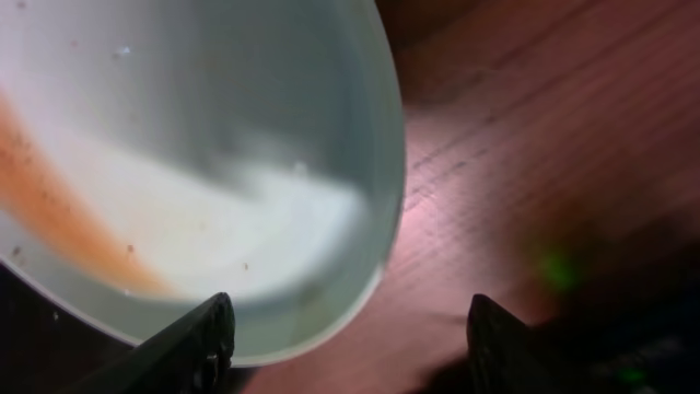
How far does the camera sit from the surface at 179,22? 12.2 centimetres.
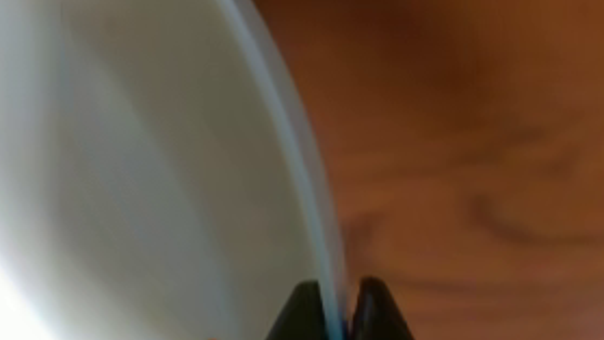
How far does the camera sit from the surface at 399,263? 36.2 centimetres.
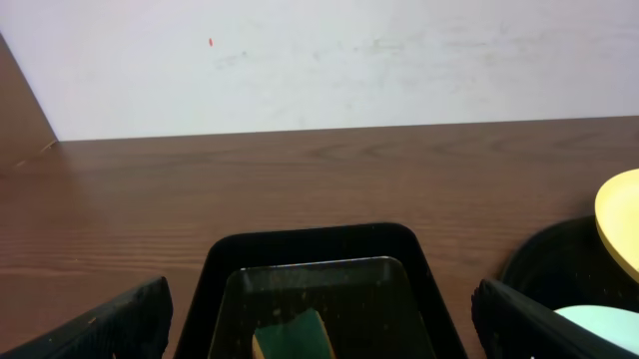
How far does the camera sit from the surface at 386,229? 31.1 centimetres.
